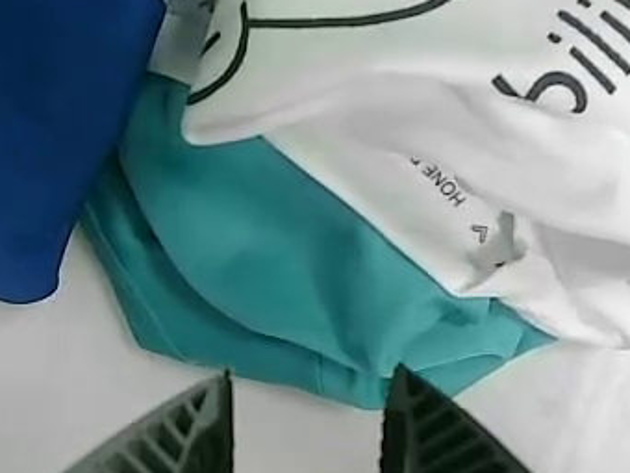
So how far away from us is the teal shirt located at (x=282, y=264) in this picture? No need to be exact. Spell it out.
Two hundred thirty-seven millimetres
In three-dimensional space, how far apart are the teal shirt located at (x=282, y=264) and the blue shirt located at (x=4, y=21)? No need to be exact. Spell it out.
Ninety-nine millimetres
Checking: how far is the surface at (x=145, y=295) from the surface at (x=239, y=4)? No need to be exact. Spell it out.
One hundred sixteen millimetres
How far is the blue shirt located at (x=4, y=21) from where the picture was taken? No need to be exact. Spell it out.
Two hundred eighteen millimetres
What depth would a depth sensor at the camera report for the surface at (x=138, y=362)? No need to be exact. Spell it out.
Two hundred eighty-one millimetres
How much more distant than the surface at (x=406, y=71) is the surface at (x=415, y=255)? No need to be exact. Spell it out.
Fifty millimetres
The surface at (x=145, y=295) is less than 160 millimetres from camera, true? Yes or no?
No
